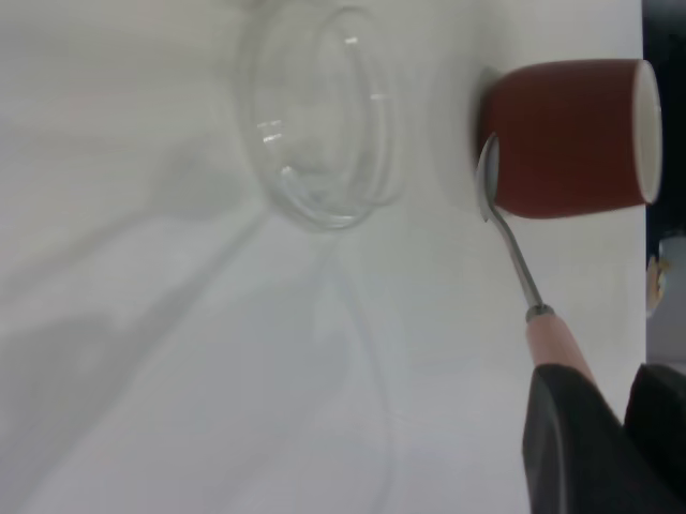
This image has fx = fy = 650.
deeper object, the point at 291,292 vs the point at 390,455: point at 390,455
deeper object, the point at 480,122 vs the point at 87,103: point at 480,122
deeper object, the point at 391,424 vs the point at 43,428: point at 391,424
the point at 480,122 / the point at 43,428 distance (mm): 303
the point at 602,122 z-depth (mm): 352
